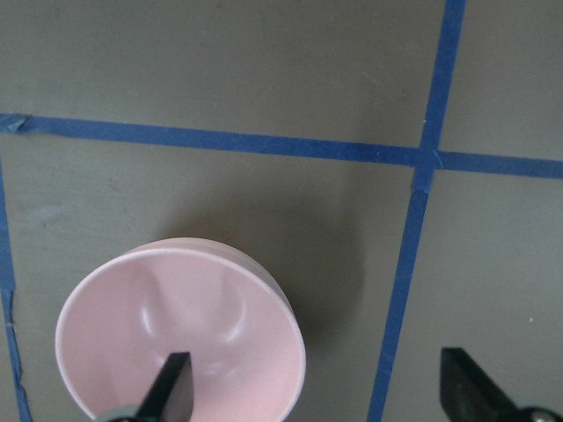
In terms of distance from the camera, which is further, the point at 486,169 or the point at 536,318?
the point at 536,318

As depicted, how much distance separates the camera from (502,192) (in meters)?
0.22

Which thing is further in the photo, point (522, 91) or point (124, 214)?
point (124, 214)

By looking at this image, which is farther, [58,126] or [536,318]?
[536,318]

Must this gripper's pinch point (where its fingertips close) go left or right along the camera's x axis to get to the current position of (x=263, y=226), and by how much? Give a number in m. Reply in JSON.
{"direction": "left", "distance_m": 0.023}

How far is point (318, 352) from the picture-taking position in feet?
0.85

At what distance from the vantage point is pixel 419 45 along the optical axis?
0.20 metres

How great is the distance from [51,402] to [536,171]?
13.15 inches

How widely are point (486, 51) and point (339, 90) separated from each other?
0.07 metres

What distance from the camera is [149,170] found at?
0.22 meters

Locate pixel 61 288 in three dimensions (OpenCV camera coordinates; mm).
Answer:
(-134, 46, 247)

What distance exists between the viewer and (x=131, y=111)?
0.693ft

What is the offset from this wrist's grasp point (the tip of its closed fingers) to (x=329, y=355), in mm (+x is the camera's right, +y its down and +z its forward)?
(17, 33, 98)

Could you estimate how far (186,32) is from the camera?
199 millimetres

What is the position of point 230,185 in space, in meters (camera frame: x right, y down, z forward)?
(-0.028, -0.015, 0.223)

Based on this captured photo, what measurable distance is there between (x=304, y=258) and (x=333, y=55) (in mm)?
110

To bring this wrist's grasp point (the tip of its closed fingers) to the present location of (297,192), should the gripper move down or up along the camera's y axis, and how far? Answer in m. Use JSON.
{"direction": "up", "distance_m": 0.069}

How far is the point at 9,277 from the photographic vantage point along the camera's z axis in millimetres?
244

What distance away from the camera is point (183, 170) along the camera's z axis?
0.726ft

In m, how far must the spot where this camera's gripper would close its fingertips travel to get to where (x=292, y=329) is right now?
0.04

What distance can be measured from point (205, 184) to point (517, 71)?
0.556ft

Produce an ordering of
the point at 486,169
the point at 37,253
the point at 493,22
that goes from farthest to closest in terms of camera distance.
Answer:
the point at 37,253, the point at 486,169, the point at 493,22

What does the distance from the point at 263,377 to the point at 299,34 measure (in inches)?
7.19

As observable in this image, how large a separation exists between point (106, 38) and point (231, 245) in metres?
0.12

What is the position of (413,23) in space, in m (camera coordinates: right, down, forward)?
(0.063, -0.091, 0.196)

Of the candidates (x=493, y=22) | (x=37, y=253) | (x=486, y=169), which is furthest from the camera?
(x=37, y=253)

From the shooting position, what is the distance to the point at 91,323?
21.1cm
